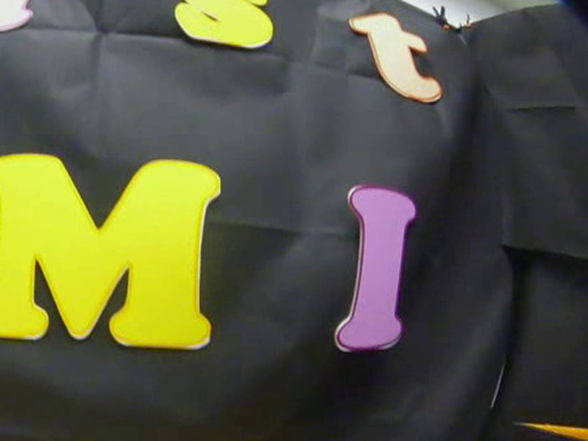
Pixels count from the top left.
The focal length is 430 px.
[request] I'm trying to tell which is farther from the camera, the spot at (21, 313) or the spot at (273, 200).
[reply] The spot at (273, 200).
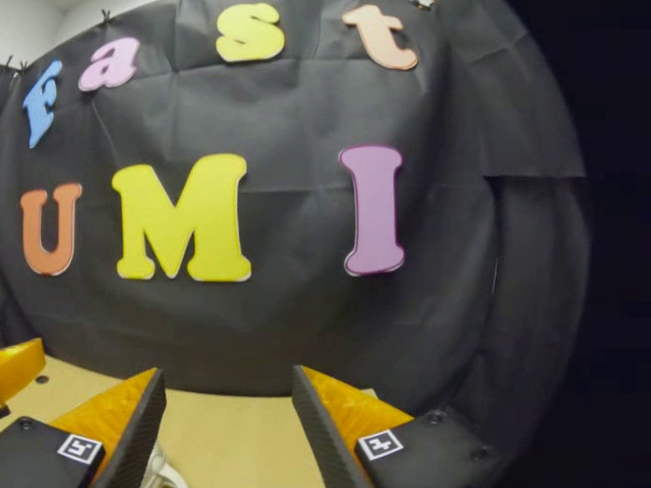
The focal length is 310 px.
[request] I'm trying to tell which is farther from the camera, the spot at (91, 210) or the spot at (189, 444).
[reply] The spot at (91, 210).
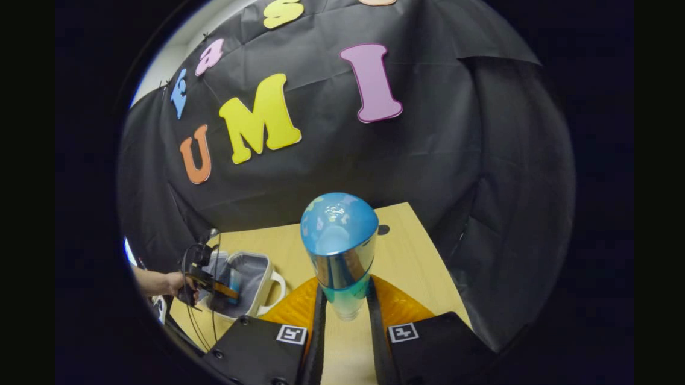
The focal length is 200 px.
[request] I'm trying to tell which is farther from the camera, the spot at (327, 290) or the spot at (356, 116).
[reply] The spot at (356, 116).
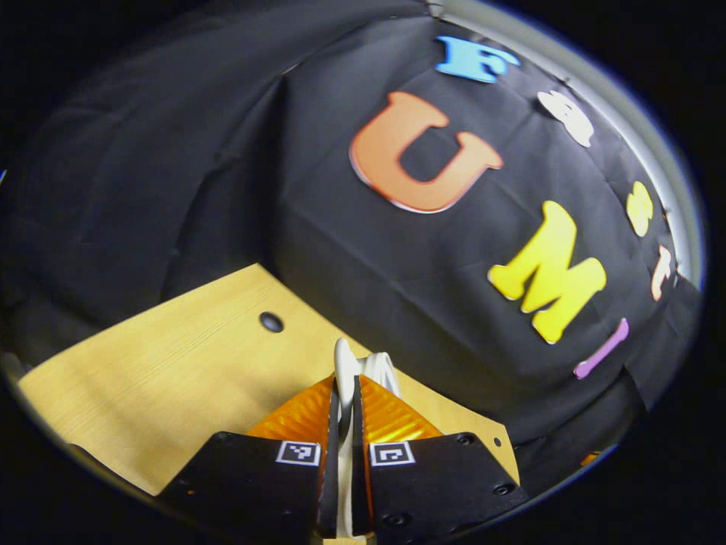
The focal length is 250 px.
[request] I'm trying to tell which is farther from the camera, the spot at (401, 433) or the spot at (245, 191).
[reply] The spot at (245, 191).
